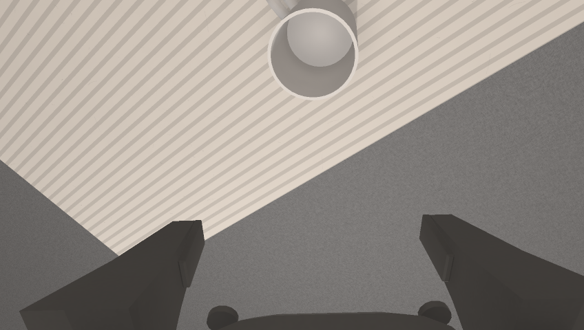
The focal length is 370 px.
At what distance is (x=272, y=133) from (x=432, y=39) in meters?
0.224

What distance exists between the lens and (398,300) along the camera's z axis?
1.960 metres

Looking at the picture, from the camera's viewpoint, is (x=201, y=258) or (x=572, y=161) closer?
(x=572, y=161)

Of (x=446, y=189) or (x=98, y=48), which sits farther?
(x=446, y=189)

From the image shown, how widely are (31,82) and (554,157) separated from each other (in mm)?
1666

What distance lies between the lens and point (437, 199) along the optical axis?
1602 mm

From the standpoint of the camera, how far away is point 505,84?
4.306ft

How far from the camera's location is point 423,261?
179.6 cm

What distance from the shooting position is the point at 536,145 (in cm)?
141.5

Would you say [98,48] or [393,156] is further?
[393,156]

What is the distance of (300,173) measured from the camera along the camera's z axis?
20.54 inches

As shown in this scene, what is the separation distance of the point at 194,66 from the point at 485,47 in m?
0.341

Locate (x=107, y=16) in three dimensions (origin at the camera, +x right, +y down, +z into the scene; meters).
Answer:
(-0.223, -0.180, 0.442)

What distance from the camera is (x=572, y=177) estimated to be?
57.60 inches

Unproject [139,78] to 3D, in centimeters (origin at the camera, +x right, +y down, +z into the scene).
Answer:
(-20.0, -11.3, 47.9)

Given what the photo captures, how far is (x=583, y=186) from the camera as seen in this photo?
147.7 cm

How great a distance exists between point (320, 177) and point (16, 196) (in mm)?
1631
